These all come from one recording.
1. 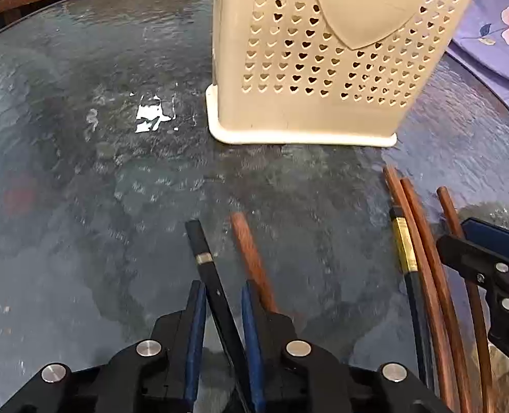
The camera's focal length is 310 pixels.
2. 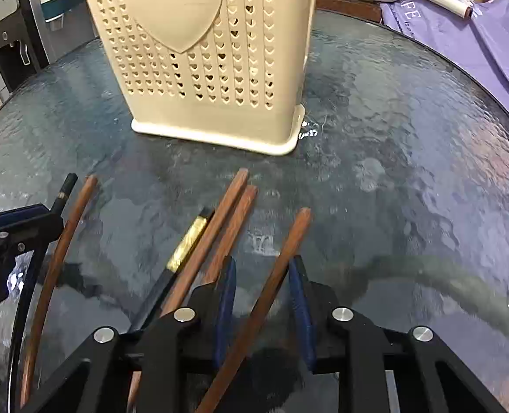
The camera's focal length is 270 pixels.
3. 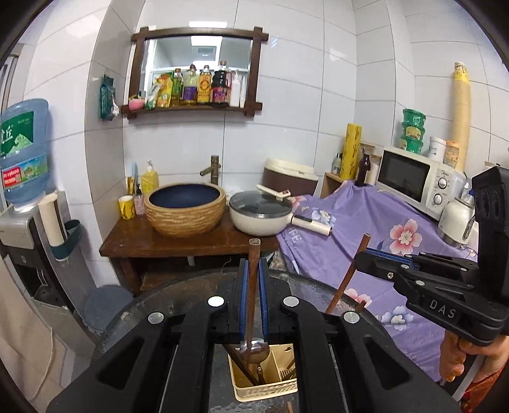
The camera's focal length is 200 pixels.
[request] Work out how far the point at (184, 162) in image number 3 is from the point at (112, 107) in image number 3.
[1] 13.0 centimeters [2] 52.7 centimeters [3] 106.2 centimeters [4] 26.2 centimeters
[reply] 2
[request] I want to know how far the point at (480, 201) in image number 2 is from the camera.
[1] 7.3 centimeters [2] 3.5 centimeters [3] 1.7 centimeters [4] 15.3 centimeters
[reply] 4
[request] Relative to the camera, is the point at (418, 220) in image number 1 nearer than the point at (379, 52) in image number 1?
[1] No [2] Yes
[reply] 1
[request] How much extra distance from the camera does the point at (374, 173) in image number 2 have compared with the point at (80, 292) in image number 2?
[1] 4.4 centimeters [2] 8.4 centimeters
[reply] 1
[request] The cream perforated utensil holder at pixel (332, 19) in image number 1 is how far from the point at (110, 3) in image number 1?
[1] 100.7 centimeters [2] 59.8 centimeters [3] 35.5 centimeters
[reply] 3
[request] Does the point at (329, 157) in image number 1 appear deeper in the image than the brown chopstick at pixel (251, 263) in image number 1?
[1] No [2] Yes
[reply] 2
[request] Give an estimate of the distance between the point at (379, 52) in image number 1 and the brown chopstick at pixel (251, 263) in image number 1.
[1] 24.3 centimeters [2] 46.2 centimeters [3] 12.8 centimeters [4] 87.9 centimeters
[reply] 3
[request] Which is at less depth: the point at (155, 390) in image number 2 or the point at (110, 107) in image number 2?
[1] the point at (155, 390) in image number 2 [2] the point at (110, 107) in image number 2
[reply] 1
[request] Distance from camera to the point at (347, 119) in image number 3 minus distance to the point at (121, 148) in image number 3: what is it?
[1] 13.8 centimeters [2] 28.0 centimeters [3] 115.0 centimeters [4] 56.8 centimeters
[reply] 2
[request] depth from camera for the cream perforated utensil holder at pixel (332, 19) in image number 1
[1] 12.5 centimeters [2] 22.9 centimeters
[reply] 1
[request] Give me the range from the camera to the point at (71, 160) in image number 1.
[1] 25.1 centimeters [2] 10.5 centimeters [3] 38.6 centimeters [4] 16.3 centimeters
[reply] 4
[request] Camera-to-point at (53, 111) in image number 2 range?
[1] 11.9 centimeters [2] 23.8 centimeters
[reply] 2
